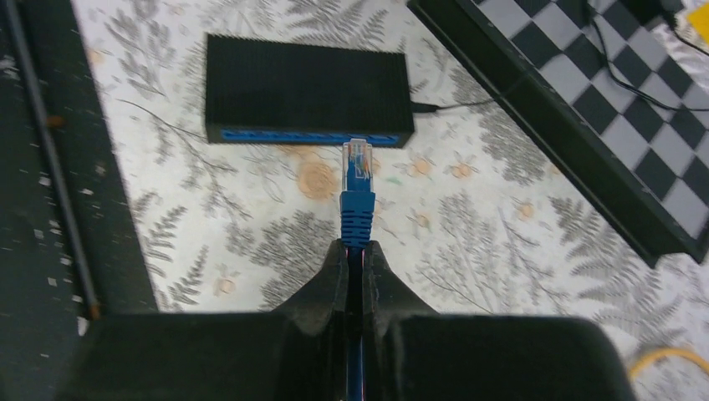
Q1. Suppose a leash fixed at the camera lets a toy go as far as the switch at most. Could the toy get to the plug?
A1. Yes.

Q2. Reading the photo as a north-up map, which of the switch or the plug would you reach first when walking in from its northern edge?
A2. The switch.

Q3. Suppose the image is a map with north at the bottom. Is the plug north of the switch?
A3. Yes.

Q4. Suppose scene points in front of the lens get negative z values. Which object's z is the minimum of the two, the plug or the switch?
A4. The switch.

